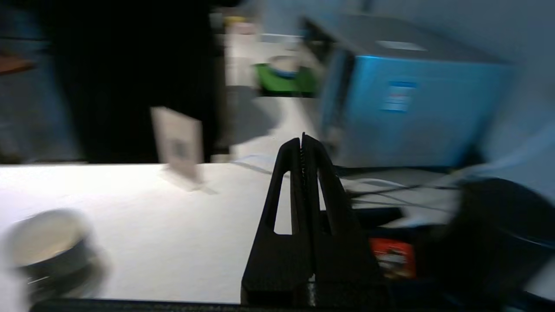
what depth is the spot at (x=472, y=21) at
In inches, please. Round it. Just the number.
26
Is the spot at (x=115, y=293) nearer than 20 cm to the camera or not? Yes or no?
No.
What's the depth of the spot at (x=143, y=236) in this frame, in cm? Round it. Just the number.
47
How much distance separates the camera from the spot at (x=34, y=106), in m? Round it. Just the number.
1.40
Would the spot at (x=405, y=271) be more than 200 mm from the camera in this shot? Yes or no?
Yes.
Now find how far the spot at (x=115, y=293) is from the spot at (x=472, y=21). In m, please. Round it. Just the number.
0.90
